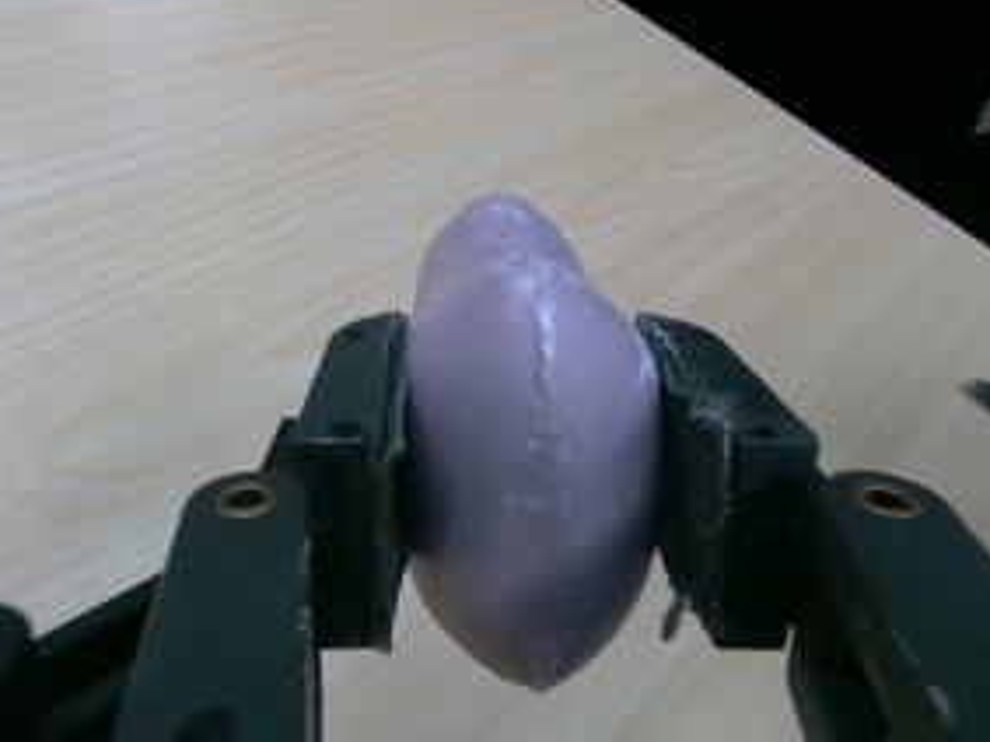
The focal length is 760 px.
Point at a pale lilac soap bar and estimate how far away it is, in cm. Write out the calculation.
Location: (533, 383)
Edges: (412, 438), (660, 444)
Span in pixels = √((660 - 412)² + (444 - 438)²) = 248 px
Actual span ≈ 2.8 cm
Depth = focal length · actual span / span in pixels = 760 · 2.8 / 248 = 8.6 cm
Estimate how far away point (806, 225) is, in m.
0.399
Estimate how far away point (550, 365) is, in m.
0.079
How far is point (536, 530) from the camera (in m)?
0.077
